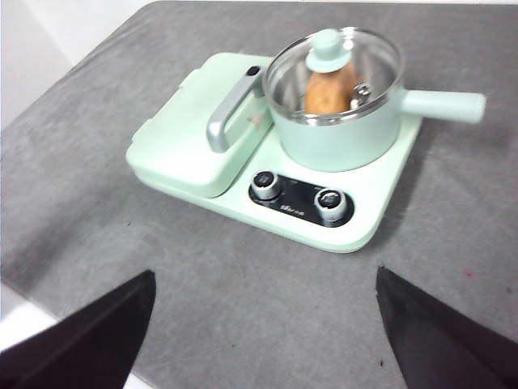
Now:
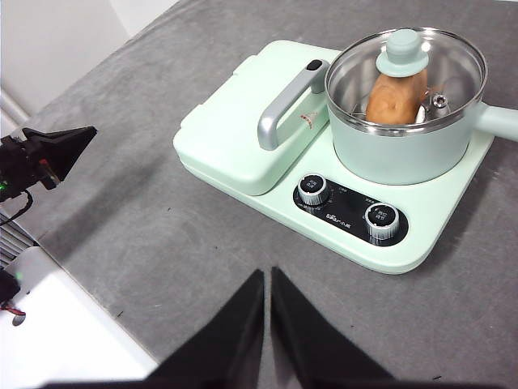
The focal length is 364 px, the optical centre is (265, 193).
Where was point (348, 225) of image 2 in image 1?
[301, 213]
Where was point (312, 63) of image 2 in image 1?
[251, 69]
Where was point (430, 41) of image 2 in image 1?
[352, 40]
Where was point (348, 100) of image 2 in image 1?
[289, 100]
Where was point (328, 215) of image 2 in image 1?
[282, 206]
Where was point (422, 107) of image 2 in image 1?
[355, 99]
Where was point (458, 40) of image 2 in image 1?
[373, 36]
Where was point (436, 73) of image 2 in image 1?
[362, 67]
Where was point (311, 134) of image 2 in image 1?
[259, 135]
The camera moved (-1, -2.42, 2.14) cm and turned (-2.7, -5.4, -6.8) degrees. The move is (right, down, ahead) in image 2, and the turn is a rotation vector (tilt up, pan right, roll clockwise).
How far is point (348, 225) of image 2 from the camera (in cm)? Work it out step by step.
In image 1: (301, 213)
Lens distortion: small
With the camera's turn undone = (301, 213) rotated by (2.7, 5.4, 6.8) degrees = (334, 202)
Disparity in y = 202 - 225 = -23 px
Pixels from centre = 202 - 193 = 9 px
Depth = (focal length * move down - pixels from centre * move ahead) / disparity = (364 * (-2.42) - 9 * 2.14) / (-23) = (-880.88 - 19.26) / (-23) = -900.14 / (-23) = 39.1 cm
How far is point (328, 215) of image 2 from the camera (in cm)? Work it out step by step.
In image 1: (282, 206)
Lens distortion: small
With the camera's turn undone = (282, 206) rotated by (2.7, 5.4, 6.8) degrees = (316, 193)
Disparity in y = 193 - 215 = -22 px
Pixels from centre = 193 - 193 = 0 px
Depth = (focal length * move down - pixels from centre * move ahead) / disparity = (364 * (-2.42) - 0 * 2.14) / (-22) = (-880.88 - 0) / (-22) = -880.88 / (-22) = 40.0 cm
